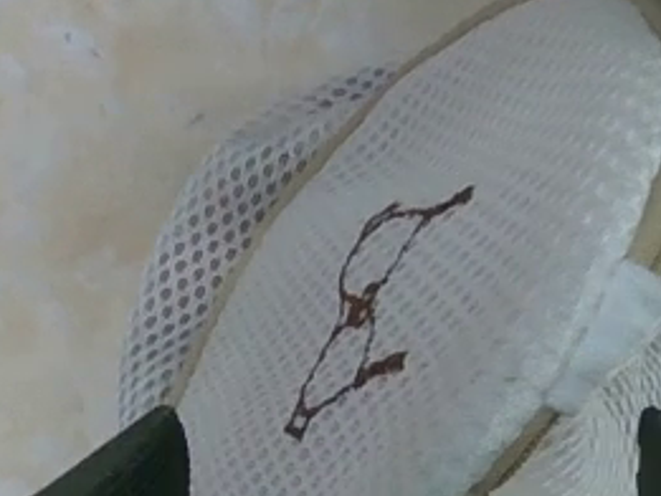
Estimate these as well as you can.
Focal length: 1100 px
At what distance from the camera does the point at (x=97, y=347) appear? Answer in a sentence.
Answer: The point at (x=97, y=347) is at a depth of 345 millimetres.
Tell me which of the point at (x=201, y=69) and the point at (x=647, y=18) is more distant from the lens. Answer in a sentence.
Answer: As for the point at (x=201, y=69) and the point at (x=647, y=18), the farther away is the point at (x=201, y=69).
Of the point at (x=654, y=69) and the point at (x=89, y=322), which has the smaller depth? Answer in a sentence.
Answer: Of the point at (x=654, y=69) and the point at (x=89, y=322), the one in front from the camera's view is the point at (x=654, y=69).
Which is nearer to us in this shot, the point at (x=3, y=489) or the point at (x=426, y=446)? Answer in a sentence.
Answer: The nearer to the camera, of the point at (x=3, y=489) and the point at (x=426, y=446), is the point at (x=426, y=446).
